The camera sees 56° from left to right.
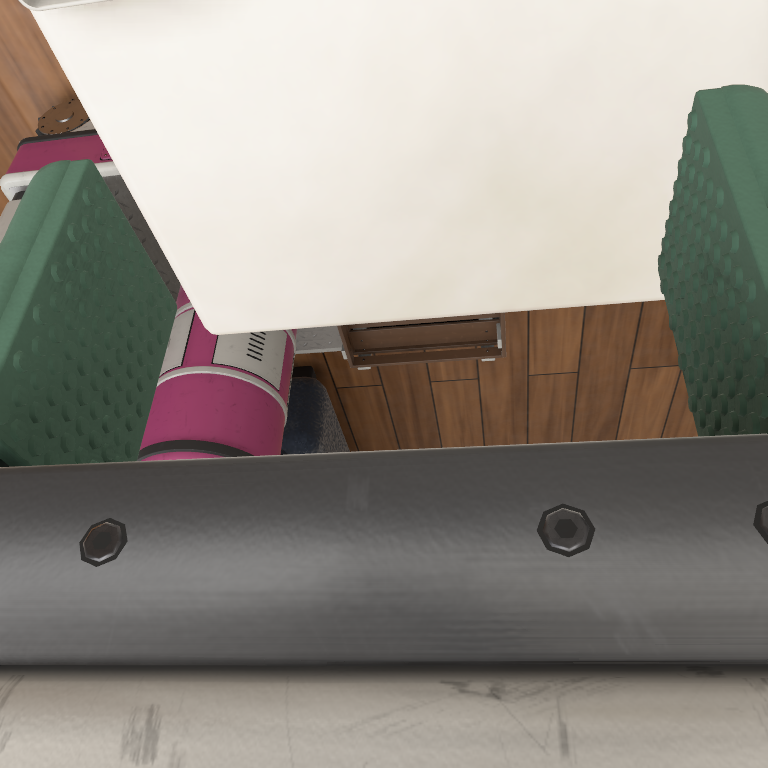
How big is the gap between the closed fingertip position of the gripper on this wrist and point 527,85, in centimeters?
43.4

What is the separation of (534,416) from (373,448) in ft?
1.790

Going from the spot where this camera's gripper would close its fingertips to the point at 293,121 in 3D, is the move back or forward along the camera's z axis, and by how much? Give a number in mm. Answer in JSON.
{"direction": "forward", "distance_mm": 411}

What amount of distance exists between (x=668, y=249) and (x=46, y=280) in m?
0.100

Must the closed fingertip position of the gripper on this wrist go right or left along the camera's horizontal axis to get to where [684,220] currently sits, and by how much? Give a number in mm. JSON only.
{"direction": "right", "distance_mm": 45}

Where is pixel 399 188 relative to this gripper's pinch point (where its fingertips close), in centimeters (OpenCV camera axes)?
(1.1, -12.9, 45.9)

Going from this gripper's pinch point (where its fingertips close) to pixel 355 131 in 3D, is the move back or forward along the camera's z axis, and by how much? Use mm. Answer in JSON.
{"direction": "forward", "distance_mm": 416}

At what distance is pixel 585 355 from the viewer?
197.5cm

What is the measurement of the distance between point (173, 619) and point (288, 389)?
3.894ft

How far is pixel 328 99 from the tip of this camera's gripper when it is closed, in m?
0.435

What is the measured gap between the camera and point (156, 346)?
13.8cm

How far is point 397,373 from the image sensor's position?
2069 millimetres

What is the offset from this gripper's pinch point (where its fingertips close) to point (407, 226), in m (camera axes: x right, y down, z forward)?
(0.019, -0.105, 0.491)

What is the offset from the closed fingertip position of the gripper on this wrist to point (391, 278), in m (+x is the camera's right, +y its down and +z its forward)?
(0.006, -0.068, 0.543)

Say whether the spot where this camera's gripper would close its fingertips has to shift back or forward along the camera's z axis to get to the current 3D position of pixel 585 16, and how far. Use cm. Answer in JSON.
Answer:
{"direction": "forward", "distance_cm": 34.1}

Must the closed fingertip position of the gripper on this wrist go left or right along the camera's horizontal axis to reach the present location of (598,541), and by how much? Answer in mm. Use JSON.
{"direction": "right", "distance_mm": 17}

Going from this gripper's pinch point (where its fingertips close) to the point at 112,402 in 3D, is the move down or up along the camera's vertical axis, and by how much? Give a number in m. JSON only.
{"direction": "down", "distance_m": 0.033}

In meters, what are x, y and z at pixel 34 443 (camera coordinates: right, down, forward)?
(-0.048, 0.008, 0.100)

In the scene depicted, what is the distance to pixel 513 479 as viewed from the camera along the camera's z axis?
0.066m

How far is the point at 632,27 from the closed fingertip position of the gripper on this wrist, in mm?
433
